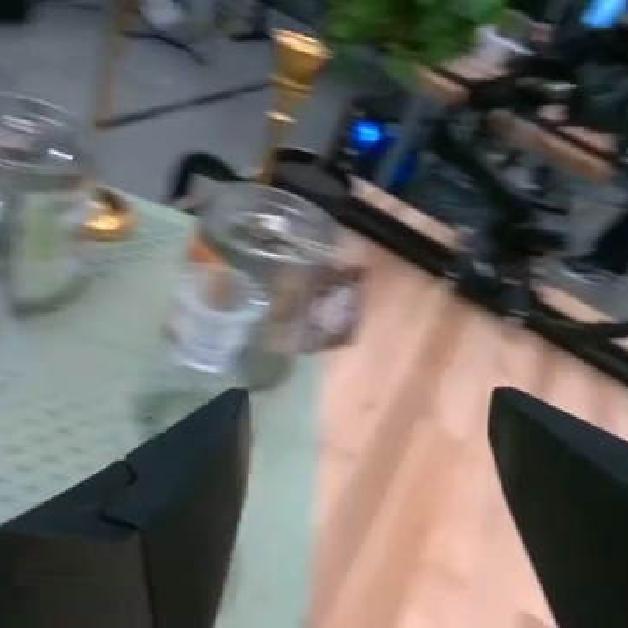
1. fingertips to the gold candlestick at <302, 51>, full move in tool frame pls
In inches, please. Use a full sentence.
The TCP reaches the gold candlestick at <302, 51> after a tool-frame translation of 0.9 in to the left, 3.5 in up and 9.9 in forward.
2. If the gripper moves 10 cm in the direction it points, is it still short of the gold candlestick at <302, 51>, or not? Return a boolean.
true
